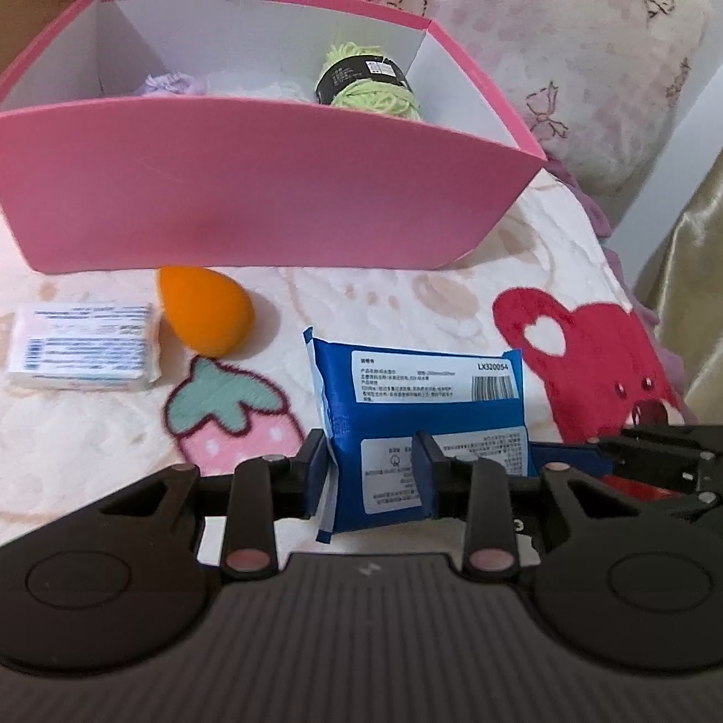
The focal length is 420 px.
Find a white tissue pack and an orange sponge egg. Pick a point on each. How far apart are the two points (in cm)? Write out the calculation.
White tissue pack: pixel (85, 353), depth ≈ 15.9 cm
Orange sponge egg: pixel (204, 311), depth ≈ 17.7 cm
Difference in the image plane ≈ 5.9 cm
Depth difference = 17.7 - 15.9 = 1.8 cm
Straight-line distance = √(difference in the image plane² + depth difference²) = √(5.9² + 1.8²) = 6.2 cm
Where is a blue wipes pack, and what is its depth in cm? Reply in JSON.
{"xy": [407, 400], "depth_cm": 16.1}
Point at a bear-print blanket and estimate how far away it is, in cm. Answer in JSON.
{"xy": [57, 445], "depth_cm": 14.9}
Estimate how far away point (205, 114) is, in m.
0.133
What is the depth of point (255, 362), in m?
0.204
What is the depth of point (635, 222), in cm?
71.7
